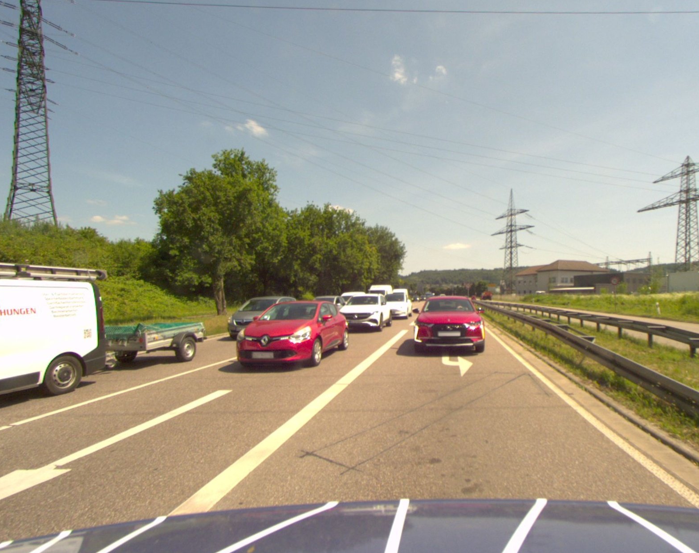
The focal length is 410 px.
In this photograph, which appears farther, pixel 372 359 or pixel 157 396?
pixel 372 359

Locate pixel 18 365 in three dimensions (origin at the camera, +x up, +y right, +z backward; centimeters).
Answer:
(-133, -481, -670)

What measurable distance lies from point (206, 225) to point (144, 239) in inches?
931

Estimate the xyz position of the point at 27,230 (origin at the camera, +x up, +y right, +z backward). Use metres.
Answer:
(2.89, -20.71, -30.07)

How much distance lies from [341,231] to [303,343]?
36.0 metres

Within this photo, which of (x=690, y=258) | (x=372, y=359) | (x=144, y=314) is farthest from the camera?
(x=690, y=258)

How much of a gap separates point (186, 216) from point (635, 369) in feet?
62.9

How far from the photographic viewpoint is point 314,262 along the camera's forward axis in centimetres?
3699

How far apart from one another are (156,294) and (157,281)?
126 inches

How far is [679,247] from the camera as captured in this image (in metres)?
59.4

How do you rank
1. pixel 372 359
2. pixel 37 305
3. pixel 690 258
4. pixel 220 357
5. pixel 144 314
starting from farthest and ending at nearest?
pixel 690 258, pixel 144 314, pixel 220 357, pixel 372 359, pixel 37 305

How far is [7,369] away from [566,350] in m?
9.85

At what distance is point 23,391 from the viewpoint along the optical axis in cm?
668

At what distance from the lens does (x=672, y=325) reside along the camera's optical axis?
21.5 meters

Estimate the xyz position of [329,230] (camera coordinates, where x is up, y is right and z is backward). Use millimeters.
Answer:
(4753, -1692, -43706)

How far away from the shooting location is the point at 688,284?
4276 centimetres

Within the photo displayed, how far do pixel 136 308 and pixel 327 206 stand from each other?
20673mm

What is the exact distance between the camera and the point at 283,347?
833 centimetres

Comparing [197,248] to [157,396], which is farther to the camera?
[197,248]

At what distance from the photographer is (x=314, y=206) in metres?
40.1

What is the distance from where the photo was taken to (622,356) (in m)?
8.91

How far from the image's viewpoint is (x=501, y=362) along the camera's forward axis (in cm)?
912

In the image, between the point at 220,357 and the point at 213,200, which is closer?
the point at 220,357
